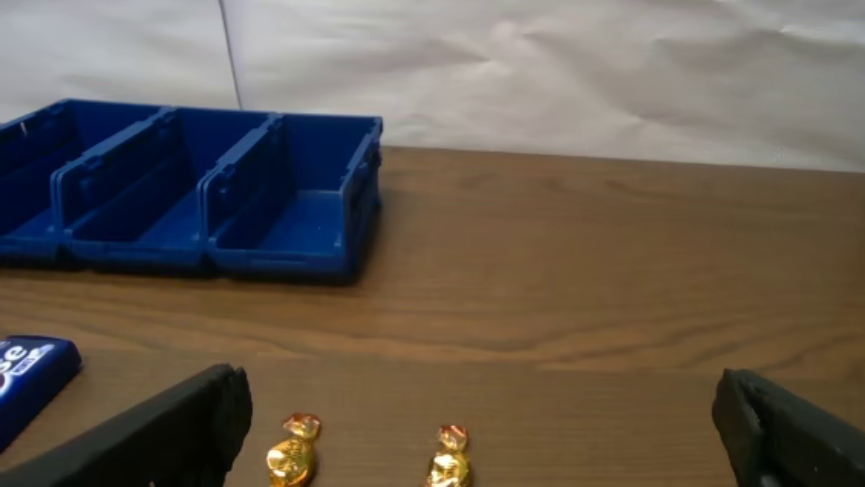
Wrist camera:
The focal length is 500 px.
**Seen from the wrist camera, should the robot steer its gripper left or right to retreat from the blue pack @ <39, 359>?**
Right.

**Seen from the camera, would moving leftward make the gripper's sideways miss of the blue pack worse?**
No.

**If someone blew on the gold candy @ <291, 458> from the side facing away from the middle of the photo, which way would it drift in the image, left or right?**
Right.

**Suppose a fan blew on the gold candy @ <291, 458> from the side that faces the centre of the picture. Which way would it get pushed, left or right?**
Left.

